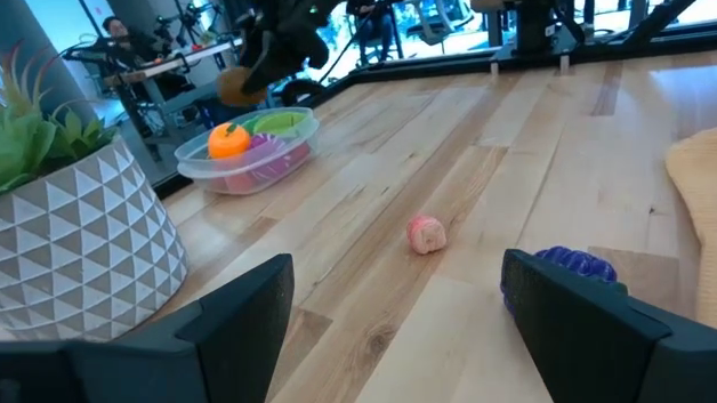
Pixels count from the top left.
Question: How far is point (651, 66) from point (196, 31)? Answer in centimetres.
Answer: around 406.3 cm

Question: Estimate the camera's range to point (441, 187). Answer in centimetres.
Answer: around 35.0 cm

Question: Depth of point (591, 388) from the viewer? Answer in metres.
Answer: around 0.070 m

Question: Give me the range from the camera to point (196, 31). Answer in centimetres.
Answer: around 367.9 cm

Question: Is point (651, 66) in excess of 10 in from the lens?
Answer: yes

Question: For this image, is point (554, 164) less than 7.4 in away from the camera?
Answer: no

